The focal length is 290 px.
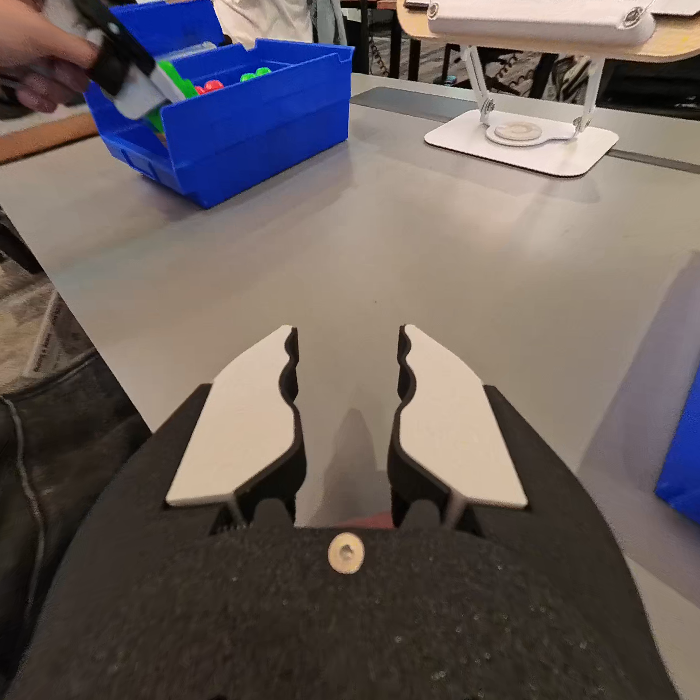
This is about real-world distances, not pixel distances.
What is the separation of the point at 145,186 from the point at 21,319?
1.547 meters

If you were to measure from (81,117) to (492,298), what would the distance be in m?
0.792

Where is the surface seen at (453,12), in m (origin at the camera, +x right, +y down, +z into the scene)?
(0.109, -0.353, 0.307)

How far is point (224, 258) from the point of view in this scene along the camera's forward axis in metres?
0.302

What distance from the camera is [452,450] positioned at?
0.071 m

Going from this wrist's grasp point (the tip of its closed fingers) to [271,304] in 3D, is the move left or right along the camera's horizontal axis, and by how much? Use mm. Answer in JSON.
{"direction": "left", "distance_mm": 68}

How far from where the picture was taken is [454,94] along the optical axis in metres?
0.573

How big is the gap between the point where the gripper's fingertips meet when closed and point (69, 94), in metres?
0.379

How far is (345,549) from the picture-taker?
52 mm

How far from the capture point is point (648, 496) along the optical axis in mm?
152

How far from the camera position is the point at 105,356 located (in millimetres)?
234

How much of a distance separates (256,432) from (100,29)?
391 mm

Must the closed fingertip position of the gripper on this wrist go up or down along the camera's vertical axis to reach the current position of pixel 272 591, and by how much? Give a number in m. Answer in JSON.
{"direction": "down", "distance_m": 0.047}

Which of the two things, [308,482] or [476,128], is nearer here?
[308,482]

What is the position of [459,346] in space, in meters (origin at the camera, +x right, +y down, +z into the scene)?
(0.081, -0.002, 0.217)

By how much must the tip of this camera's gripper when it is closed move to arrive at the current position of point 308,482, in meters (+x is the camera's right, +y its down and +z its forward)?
(-0.023, 0.085, 0.024)

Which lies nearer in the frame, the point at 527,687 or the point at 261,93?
the point at 527,687

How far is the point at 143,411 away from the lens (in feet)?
0.661

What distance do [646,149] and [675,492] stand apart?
0.471 meters

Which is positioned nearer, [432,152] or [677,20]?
[677,20]

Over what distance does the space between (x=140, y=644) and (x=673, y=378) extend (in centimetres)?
28.1

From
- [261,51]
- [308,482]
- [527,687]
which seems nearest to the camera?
[527,687]

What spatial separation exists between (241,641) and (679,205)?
1.577ft

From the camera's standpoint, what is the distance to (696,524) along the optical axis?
0.143 metres

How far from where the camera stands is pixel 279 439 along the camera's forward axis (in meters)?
0.074

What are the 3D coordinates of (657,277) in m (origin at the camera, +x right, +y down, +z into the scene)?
(0.256, -0.061, 0.245)

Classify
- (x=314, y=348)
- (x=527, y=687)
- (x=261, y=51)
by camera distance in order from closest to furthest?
1. (x=527, y=687)
2. (x=314, y=348)
3. (x=261, y=51)
